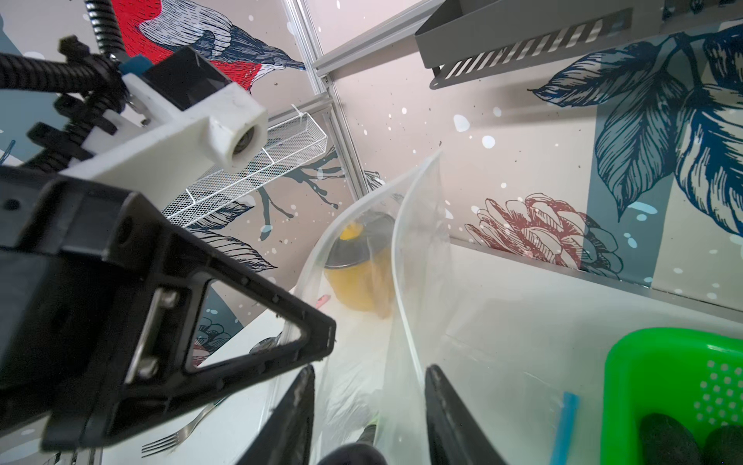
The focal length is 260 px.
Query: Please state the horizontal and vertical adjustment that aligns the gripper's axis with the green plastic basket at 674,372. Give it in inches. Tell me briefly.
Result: Go 11.5 in right and 5.4 in down.
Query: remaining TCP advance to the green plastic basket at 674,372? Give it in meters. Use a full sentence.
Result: Measured along the approach axis, the fingertips are short of the green plastic basket at 674,372 by 0.106 m.
